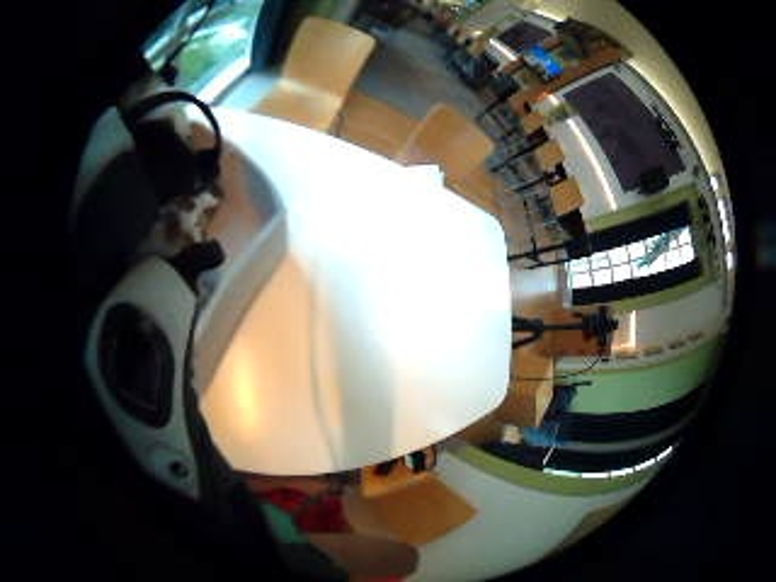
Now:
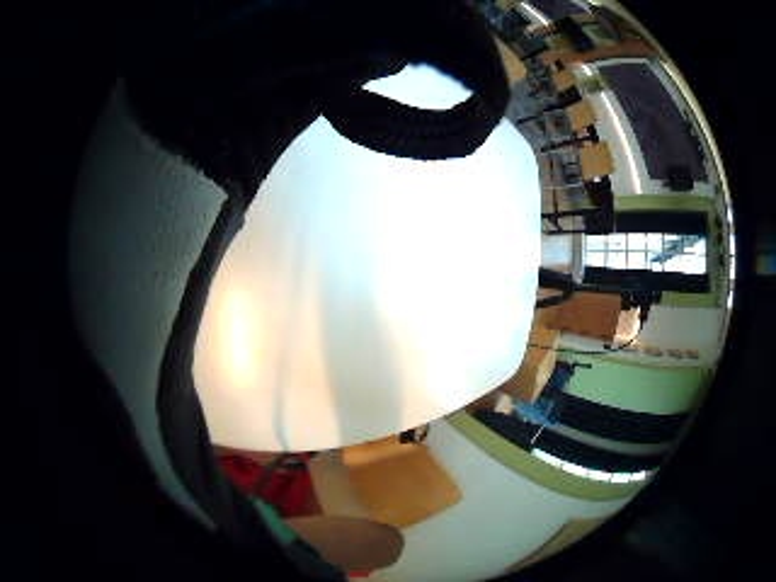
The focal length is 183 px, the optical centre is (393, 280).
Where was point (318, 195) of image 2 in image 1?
[347, 313]
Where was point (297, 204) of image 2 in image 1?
[336, 321]
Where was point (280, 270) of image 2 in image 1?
[333, 360]
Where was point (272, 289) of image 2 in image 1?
[330, 371]
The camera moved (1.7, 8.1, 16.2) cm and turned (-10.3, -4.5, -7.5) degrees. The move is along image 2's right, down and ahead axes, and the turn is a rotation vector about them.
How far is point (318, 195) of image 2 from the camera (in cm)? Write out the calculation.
Match in image 1: (347, 313)
Lens distortion: too large to triangulate
Estimated depth ~ 17.2 cm
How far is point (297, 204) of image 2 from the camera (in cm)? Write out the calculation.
Match in image 1: (336, 321)
Lens distortion: too large to triangulate
Estimated depth ~ 16.5 cm
